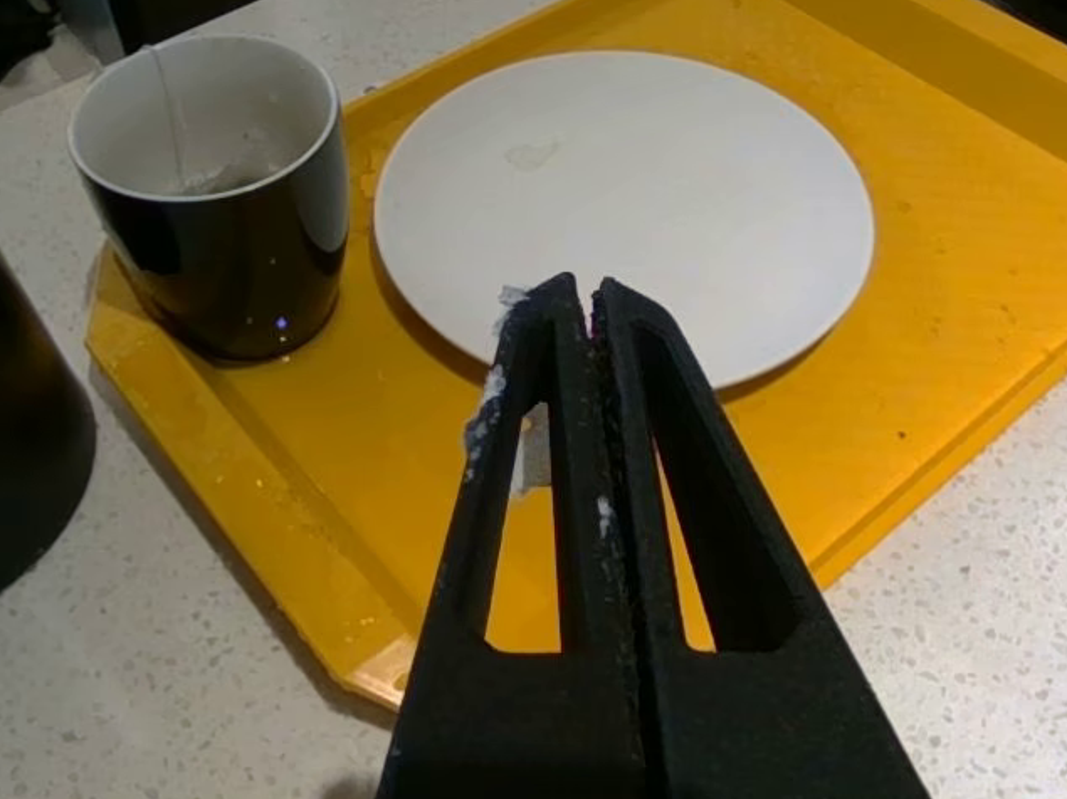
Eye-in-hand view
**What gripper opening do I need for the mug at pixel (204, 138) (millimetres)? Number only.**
85

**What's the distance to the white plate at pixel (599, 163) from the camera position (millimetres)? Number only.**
488

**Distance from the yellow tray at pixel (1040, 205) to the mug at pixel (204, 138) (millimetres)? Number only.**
362

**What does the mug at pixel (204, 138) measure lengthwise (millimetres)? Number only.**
120

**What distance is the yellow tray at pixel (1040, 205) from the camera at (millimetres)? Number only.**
482

